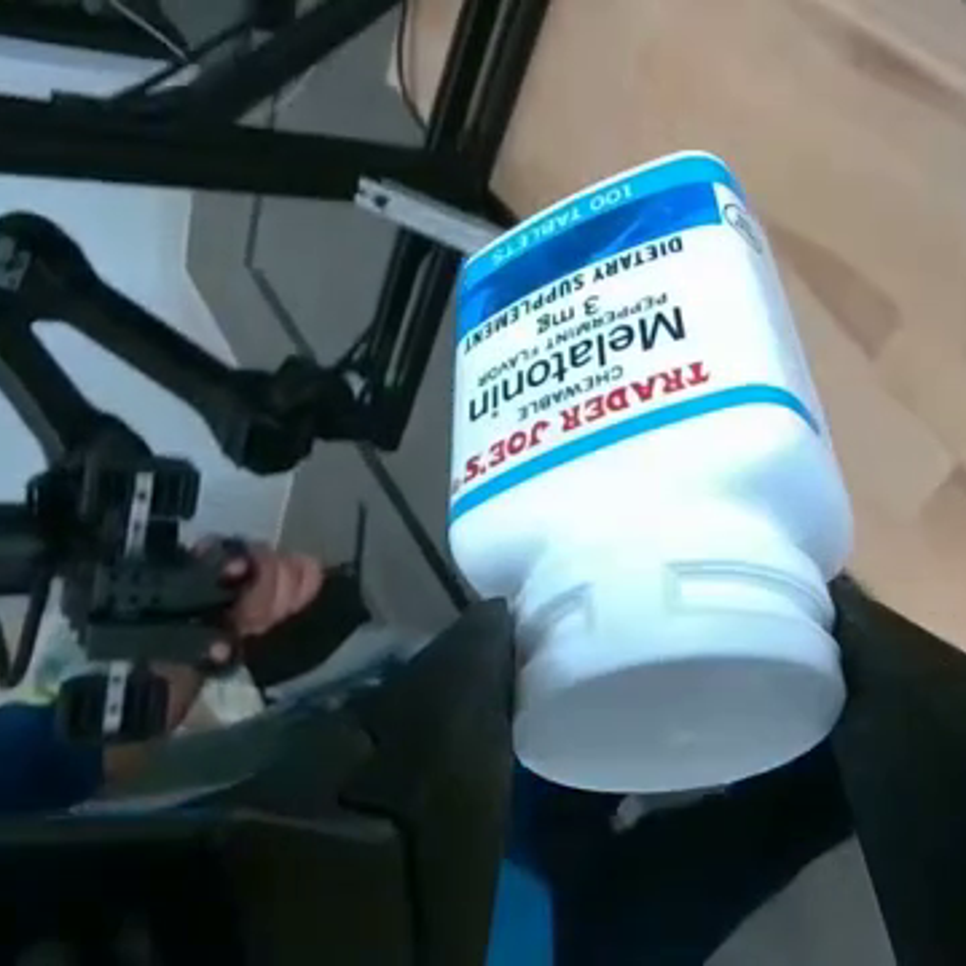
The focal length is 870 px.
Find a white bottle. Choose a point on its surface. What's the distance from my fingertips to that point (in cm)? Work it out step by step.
Where the fingertips would meet: at (675, 631), depth ≈ 10.9 cm
White bottle: at (648, 500), depth ≈ 9.9 cm
Forward = object depth − fingertip depth = 9.9 − 10.9 = -1.0 cm
Right of the fingertips ≈ -0.4 cm
Down from the fingertips ≈ -1.6 cm
Straight-line distance = √(forward² + right² + down²) = √((-1.0)² + (-0.4)² + (-1.6)²) = 1.9 cm
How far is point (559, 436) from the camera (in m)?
0.107
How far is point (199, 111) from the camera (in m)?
0.525
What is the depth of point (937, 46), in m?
0.401
